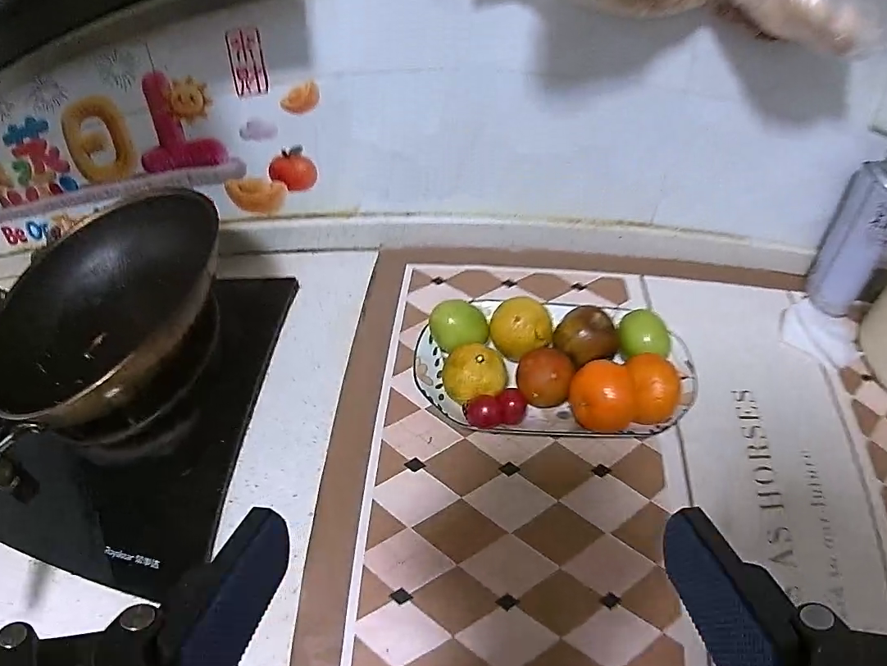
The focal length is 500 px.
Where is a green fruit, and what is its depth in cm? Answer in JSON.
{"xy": [458, 325], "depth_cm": 47.0}
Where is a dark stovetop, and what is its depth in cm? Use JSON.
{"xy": [130, 528], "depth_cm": 38.4}
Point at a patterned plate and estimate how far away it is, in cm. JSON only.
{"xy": [540, 421], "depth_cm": 46.2}
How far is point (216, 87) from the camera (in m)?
0.454
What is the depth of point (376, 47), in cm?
43.3
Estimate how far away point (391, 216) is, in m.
0.609
